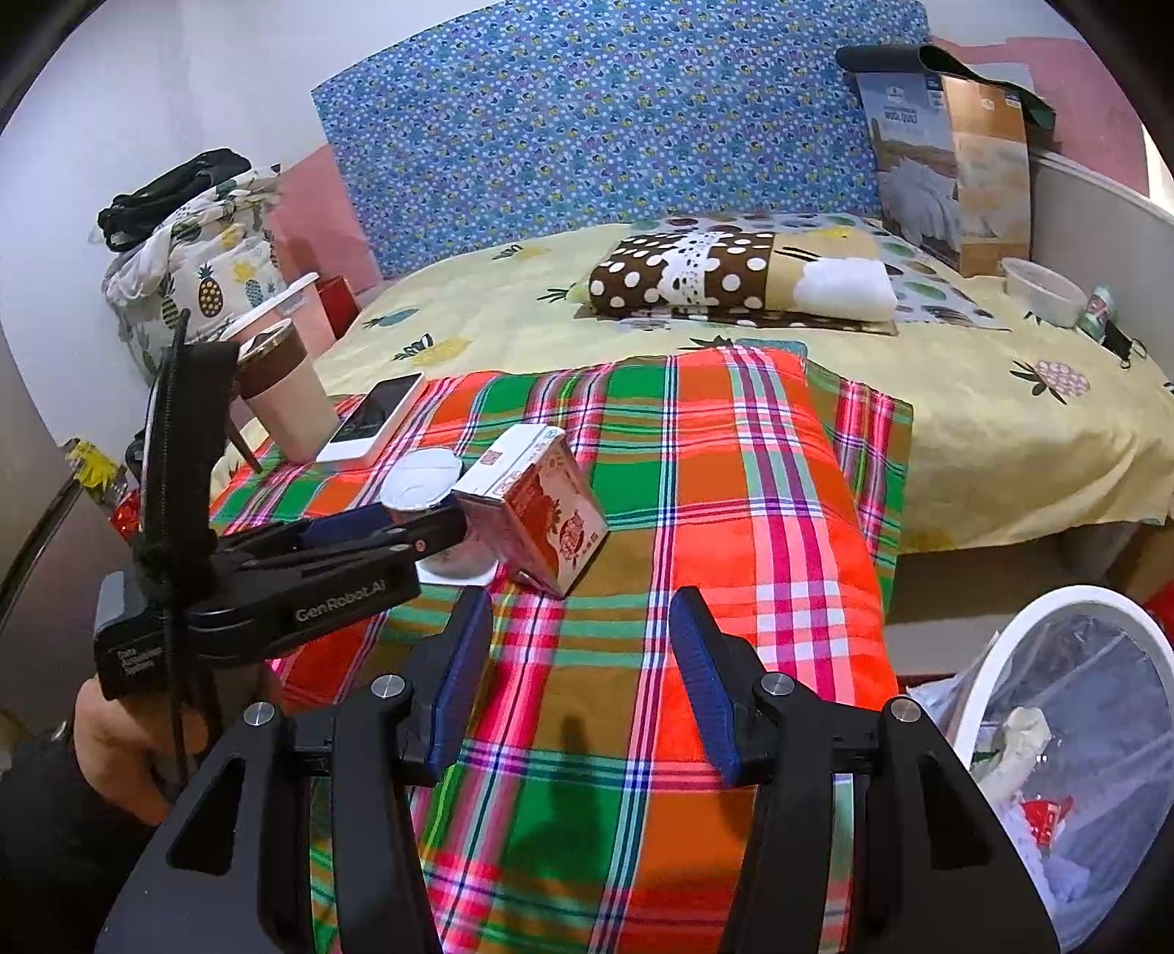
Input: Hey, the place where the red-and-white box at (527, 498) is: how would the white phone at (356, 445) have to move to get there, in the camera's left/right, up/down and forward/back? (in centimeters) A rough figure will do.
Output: 18 centimeters to the right / 4 centimeters down / 18 centimeters back
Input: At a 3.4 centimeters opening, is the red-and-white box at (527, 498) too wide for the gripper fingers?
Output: yes
